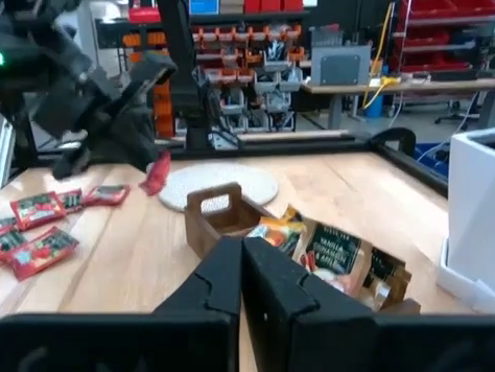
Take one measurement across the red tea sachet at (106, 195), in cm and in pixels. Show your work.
Real size ≈ 6.5 cm
Edge pixels: (87, 195), (127, 195)
Size in pixels = 127 − 87 = 40 px
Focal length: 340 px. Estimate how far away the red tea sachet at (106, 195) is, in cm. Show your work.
Distance from the camera = focal length × real size ÷ size in pixels = 340 × 6.5 ÷ 40 = 55.2 cm
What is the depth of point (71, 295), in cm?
33.8
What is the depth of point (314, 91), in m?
2.123
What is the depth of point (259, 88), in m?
2.231
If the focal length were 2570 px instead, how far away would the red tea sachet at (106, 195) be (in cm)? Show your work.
Distance from the camera = focal length × real size ÷ size in pixels = 2570 × 6.5 ÷ 40 = 417.6 cm
